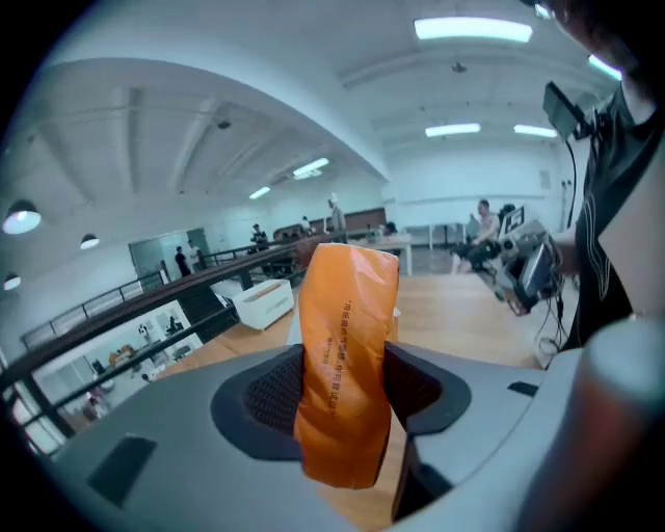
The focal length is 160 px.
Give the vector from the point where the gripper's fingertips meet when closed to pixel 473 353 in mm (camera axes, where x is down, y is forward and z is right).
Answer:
(171, 183, 333)

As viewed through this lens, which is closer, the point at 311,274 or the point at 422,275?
the point at 311,274

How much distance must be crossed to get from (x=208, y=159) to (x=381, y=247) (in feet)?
16.047

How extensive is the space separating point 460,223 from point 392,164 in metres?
2.665

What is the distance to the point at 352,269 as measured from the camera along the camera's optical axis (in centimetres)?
11.8

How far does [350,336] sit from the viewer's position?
104mm

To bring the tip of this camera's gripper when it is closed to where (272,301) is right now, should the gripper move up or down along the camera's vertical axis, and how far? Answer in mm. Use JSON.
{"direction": "down", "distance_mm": 89}

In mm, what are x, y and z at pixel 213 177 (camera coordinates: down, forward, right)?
(-2935, 3989, -4140)

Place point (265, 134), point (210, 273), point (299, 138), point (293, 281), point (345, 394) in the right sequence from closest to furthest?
point (345, 394) → point (210, 273) → point (293, 281) → point (265, 134) → point (299, 138)

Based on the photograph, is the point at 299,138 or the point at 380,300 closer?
the point at 380,300

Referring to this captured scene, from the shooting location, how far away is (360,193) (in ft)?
15.546

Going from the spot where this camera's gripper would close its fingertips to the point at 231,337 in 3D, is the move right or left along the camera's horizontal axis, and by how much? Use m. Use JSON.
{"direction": "left", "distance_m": 0.420}

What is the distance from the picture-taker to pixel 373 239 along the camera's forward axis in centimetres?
228.4

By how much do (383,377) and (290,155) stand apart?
546.7 centimetres

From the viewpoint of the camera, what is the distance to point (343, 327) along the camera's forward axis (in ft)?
0.348

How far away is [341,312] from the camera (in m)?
0.109

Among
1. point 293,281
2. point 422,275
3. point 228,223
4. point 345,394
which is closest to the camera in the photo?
point 345,394

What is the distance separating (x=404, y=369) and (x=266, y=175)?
6.533 metres

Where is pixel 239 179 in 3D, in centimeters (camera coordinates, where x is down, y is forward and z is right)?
(-313.8, 473.2, -359.1)

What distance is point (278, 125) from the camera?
264.3 cm

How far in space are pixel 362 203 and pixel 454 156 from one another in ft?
10.164

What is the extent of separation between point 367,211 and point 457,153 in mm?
3239

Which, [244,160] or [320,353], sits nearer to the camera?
[320,353]

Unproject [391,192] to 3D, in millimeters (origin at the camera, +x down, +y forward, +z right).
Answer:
(-2241, 4447, 1618)

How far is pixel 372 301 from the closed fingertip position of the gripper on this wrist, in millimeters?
32

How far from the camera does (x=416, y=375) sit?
0.070 metres

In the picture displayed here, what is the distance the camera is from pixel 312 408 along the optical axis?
0.095m
